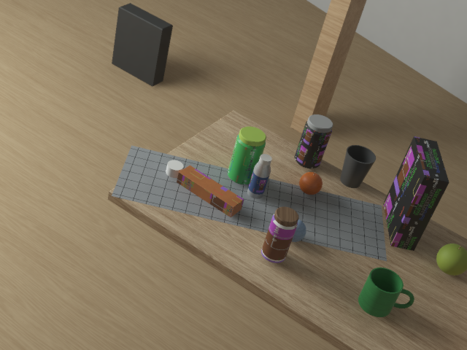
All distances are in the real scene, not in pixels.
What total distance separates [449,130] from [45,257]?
2.208m

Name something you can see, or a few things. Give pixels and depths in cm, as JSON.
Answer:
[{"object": "box", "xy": [415, 193], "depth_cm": 170.5}]

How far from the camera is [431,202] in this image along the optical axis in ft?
5.619

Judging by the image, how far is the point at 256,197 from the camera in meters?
1.835

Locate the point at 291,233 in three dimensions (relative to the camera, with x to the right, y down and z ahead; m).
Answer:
(0.131, 0.133, 1.609)

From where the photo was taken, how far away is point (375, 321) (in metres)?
1.587

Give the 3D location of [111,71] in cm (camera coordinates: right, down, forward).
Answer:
(-58.1, -49.1, 337.7)

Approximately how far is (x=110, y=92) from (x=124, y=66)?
0.217 metres

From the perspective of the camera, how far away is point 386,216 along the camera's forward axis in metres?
1.891

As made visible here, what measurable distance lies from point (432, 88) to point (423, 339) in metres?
2.626

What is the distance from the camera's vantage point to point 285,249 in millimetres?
1640

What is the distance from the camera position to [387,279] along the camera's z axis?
1.627 meters

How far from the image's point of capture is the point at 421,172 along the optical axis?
1.695 m

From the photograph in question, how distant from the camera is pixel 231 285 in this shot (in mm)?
2457

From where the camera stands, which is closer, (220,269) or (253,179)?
(220,269)

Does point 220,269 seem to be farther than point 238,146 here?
No

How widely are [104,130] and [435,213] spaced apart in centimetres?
145.7

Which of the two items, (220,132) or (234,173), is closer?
(234,173)
